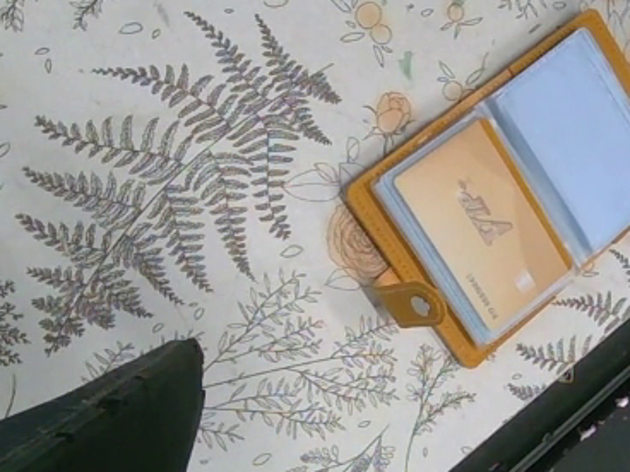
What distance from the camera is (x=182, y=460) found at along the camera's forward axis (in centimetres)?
14.1

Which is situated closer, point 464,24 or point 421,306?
point 421,306

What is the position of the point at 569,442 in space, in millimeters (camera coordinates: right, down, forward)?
(129, 105, 355)

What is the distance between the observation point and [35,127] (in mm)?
297

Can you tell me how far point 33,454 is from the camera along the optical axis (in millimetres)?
91

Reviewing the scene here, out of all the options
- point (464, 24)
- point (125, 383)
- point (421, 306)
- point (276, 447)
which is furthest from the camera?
point (464, 24)

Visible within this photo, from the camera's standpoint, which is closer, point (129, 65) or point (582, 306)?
point (129, 65)

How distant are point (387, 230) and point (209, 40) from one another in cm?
10.8

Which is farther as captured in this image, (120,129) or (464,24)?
(464,24)

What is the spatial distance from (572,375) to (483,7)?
18.6 cm

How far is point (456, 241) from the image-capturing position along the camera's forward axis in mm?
327

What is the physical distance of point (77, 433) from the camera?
0.332ft

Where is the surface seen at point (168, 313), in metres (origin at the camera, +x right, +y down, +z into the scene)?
(-0.057, 0.032, 0.309)

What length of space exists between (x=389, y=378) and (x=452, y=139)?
11.2cm

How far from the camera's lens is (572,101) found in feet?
1.117

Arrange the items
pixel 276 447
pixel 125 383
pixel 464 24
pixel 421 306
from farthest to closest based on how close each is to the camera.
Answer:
pixel 464 24 > pixel 276 447 > pixel 421 306 > pixel 125 383

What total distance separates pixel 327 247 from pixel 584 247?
0.127 meters

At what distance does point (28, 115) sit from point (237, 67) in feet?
0.266

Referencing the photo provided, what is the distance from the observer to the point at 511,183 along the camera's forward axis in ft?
1.090

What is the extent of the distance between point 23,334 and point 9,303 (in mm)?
13

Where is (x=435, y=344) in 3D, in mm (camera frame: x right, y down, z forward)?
(57, 50, 336)

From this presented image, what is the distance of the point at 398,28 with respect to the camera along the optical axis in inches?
13.09

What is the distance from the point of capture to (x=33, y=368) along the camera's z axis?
0.296 meters
